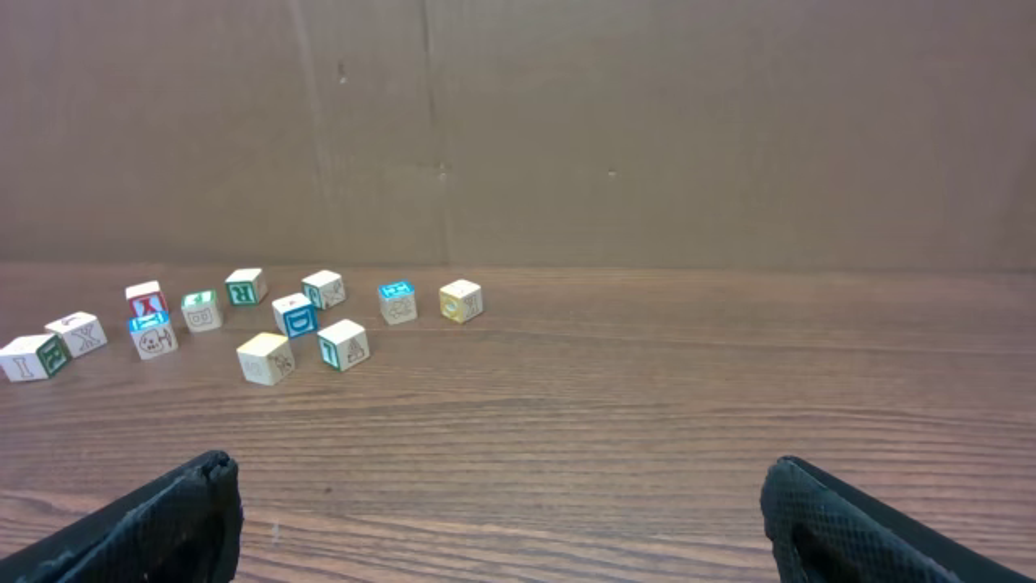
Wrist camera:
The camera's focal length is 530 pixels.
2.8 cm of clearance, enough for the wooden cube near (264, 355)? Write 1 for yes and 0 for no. 0
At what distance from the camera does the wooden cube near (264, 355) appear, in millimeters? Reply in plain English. In camera coordinates, the wooden cube near (264, 355) has a depth of 429 mm.
